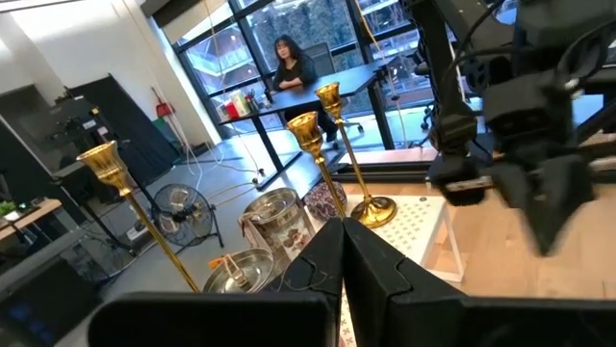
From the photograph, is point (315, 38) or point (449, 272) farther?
point (315, 38)

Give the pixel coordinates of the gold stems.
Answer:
(353, 161)

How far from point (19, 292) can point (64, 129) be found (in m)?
1.38

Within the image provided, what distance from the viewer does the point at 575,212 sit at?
249 mm

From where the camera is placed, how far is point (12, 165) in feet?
10.03

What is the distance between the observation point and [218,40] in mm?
4463

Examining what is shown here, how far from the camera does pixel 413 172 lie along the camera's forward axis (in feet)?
2.63

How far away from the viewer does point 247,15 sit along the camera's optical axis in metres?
4.02

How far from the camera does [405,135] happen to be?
2.89 m

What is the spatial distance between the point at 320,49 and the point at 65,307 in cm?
329.9

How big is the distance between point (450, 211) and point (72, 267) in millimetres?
2969

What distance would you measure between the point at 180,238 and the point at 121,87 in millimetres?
3257

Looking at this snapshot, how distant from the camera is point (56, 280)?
2.31 m

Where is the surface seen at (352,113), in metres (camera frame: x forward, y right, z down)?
(3.639, 0.488, -0.740)

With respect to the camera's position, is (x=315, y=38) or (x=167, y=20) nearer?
(x=315, y=38)

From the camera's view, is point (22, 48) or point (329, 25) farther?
point (22, 48)

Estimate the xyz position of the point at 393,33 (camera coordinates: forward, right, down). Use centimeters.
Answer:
(333.3, 88.4, -154.1)

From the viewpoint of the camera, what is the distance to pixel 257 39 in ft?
13.50
